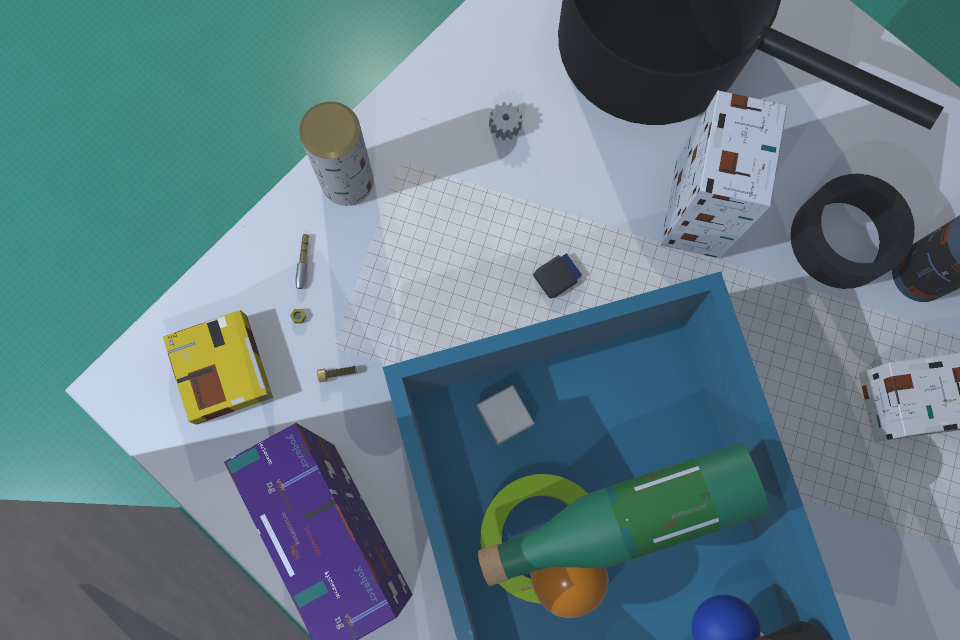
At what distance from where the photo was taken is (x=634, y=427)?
2.968 ft

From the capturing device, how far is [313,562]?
2.208ft

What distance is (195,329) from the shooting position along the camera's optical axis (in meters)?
0.891

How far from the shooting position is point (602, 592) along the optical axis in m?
0.796

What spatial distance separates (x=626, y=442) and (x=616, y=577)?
0.124 m

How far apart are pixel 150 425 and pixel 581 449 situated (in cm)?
40.8

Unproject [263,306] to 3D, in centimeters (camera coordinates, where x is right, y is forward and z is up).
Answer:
(-21.1, 92.6, 1.3)

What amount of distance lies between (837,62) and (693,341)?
282 mm

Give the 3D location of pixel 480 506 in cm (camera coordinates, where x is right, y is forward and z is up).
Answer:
(0.0, 88.7, -17.4)

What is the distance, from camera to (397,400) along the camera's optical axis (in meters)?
0.789

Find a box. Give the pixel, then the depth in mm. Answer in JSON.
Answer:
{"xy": [319, 534], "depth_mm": 677}

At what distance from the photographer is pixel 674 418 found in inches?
35.71

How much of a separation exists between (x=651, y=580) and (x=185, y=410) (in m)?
0.457

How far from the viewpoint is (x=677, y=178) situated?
0.928 metres

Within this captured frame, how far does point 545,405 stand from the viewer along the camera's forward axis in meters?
0.908

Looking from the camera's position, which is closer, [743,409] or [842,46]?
[743,409]

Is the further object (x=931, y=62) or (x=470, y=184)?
(x=931, y=62)

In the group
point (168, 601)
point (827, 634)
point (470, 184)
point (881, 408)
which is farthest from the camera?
point (168, 601)
